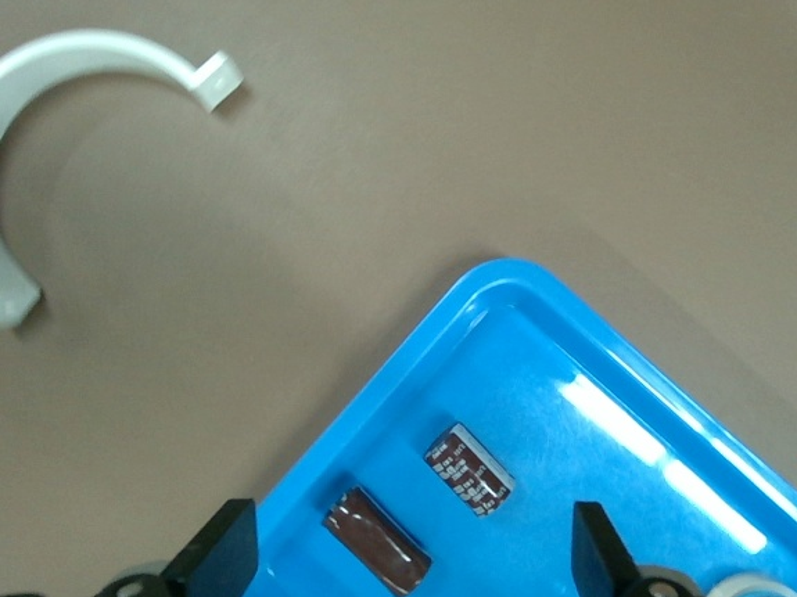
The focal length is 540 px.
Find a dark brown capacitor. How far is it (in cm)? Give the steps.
Pixel: (355, 521)
Opposite edges: (337, 501), (419, 583)
Span in the image = √((419 − 337)² + (583 − 501)²) = 116 px
True span ≈ 6.1 cm
Distance = focal length × true span / span in the image = 540 × 6.1 / 116 = 28.4 cm
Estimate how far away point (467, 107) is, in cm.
31.6
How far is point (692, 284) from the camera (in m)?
0.318
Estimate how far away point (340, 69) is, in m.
0.315
